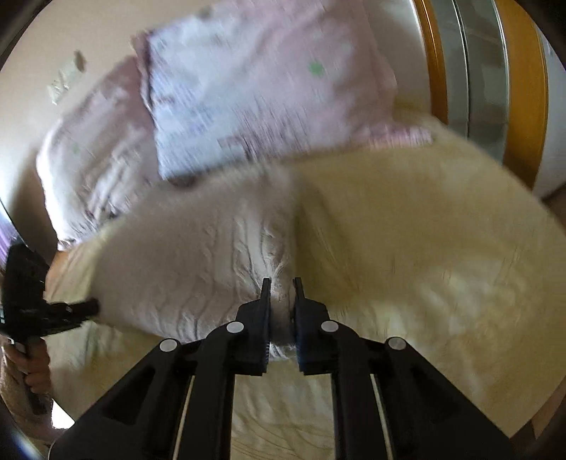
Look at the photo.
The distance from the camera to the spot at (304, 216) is 0.223 meters.
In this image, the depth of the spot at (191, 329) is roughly 0.117 meters.
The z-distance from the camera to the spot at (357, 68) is 0.239 meters.
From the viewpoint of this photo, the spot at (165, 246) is 0.165 meters away.
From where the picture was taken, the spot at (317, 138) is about 0.282 meters away.
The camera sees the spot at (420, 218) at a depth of 0.173 meters.
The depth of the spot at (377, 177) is 0.236 meters.
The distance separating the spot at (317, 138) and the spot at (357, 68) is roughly 0.132 meters.
